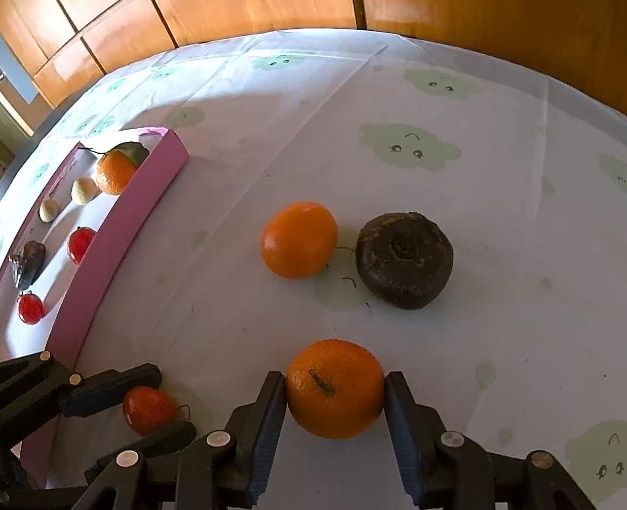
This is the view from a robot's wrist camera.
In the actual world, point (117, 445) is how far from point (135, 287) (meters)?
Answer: Straight-line distance, point (117, 445) to point (135, 287): 0.099 meters.
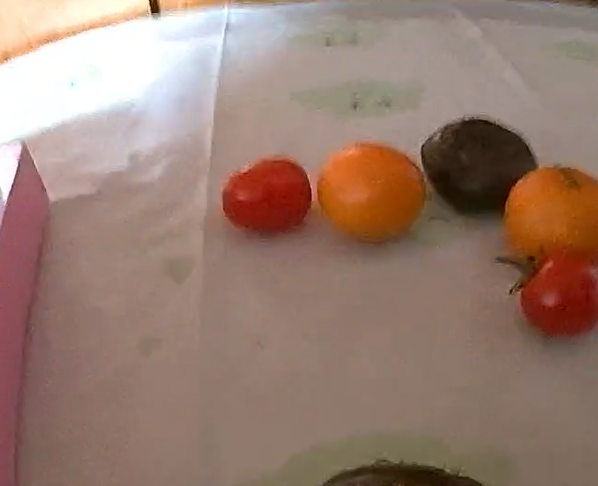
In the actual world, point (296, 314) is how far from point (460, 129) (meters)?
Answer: Straight-line distance, point (296, 314) to point (460, 129): 0.100 meters.
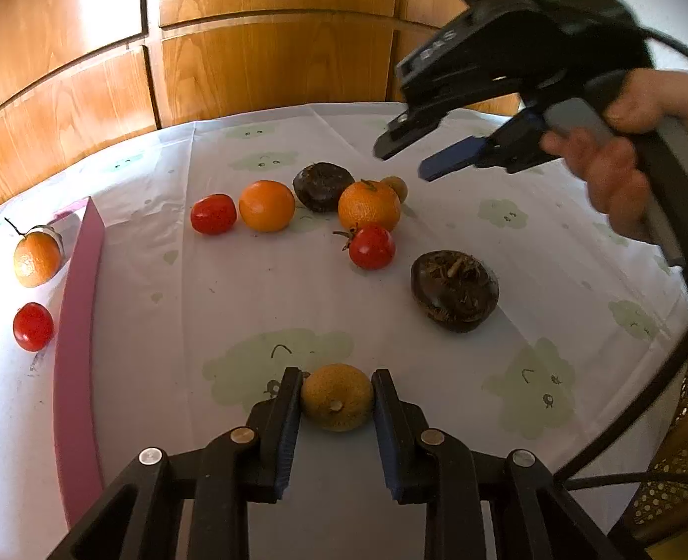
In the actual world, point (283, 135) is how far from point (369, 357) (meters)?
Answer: Straight-line distance, point (283, 135) to point (369, 357): 0.289 meters.
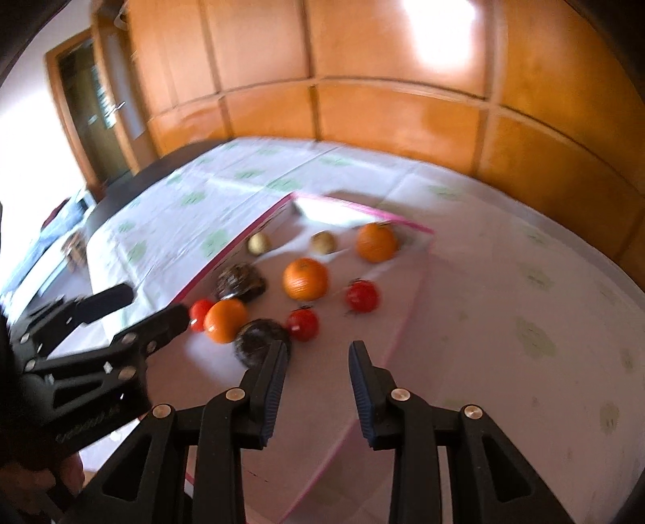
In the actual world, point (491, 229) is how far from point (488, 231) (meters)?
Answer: Straight-line distance, point (491, 229) to point (488, 231): 0.008 meters.
